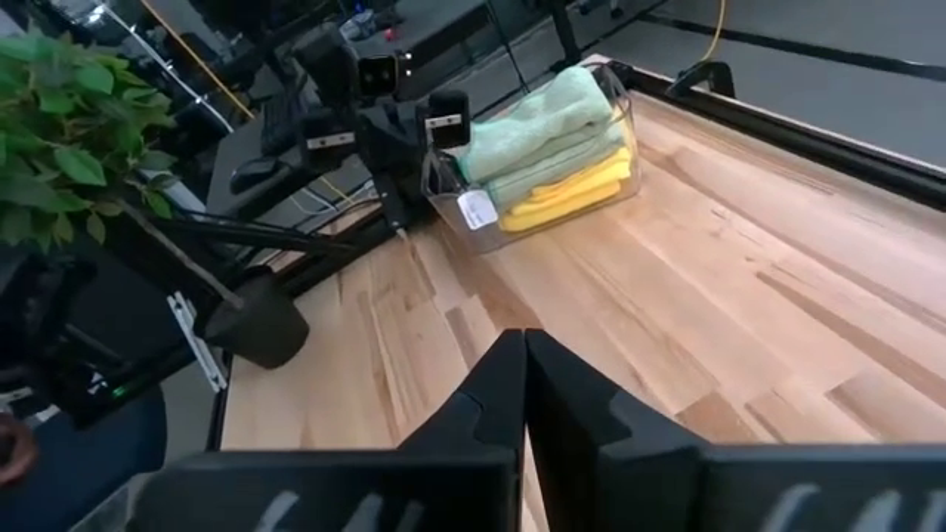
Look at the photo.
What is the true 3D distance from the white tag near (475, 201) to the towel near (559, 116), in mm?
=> Roughly 135mm in a straight line.
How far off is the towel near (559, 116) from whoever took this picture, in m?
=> 0.539m, roughly.
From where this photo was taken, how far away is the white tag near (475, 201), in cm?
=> The depth is 56.1cm.
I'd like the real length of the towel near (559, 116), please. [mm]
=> Roughly 178mm.
